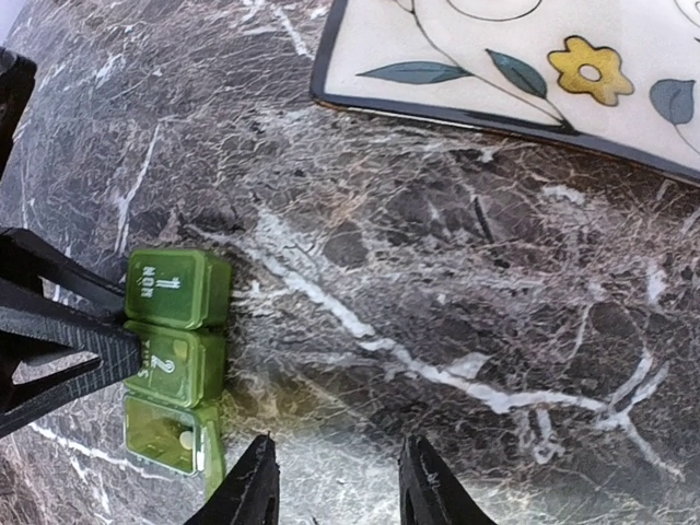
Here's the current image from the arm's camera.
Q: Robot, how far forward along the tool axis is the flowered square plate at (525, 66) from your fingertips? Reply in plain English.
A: The fingertips would come level with the flowered square plate at (525, 66) after a forward move of 6.9 cm.
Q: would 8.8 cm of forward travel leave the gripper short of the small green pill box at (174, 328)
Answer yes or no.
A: No.
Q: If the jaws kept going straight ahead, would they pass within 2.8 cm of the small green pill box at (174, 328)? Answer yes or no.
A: No.
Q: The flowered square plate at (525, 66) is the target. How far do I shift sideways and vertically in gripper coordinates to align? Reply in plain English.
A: In gripper coordinates, pointing the fingers straight at the flowered square plate at (525, 66) calls for a shift of 6.6 cm to the right and 10.3 cm up.
